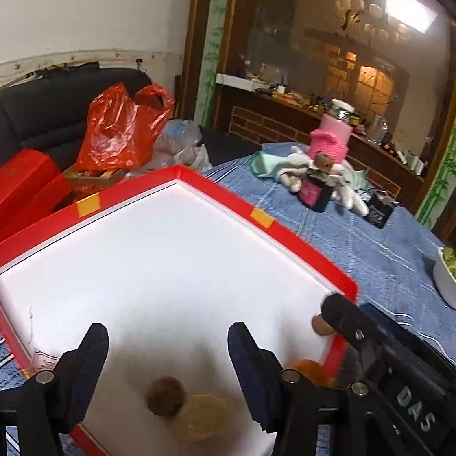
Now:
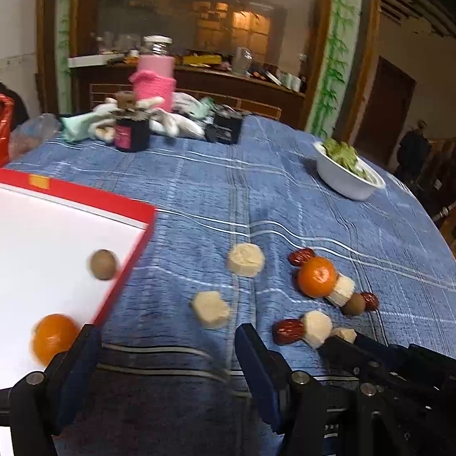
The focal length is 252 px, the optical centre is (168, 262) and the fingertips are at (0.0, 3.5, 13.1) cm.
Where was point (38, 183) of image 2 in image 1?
[259, 218]
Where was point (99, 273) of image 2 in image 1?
[318, 329]
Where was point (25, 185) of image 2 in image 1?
[244, 213]
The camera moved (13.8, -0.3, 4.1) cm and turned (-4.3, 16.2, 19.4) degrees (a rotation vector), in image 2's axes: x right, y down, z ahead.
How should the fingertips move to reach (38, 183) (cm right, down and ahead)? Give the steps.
Same point in image 1: (259, 218)
Lens distortion: too large to triangulate
Estimated depth ≈ 23.3 cm
Right of the camera ≈ -13.7 cm
Down from the camera ≈ -8.4 cm
Offset = (right, down, depth) − fingertips = (-13.7, -8.4, 23.3) − (0.0, 3.5, 13.1) = (-13.7, -11.9, 10.2) cm
Between the fingers? no
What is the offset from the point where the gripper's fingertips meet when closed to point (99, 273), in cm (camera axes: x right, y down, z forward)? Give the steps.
Same point in image 1: (318, 329)
Lens distortion: too large to triangulate
Estimated depth ≈ 17.7 cm
Right of the camera ≈ -5.0 cm
Down from the camera ≈ 0.9 cm
Offset = (right, down, depth) − fingertips = (-5.0, 0.9, 17.7) − (0.0, 3.5, 13.1) = (-5.0, -2.6, 4.6) cm
Between the fingers? no
